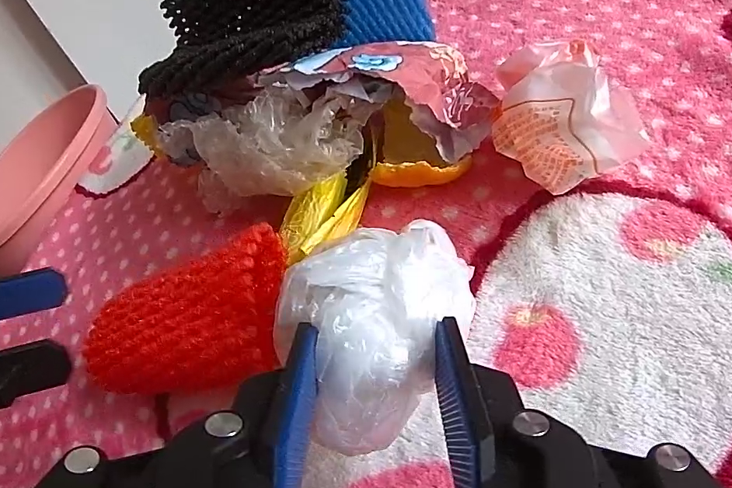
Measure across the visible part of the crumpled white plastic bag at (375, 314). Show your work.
Actual size ~ 5.0 cm
Edge pixels: (344, 239), (415, 408)
Apparent size = sqrt((415 - 344)**2 + (408 - 239)**2) = 183 px
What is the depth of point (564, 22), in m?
0.25
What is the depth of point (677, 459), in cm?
6.3
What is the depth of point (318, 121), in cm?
17.2
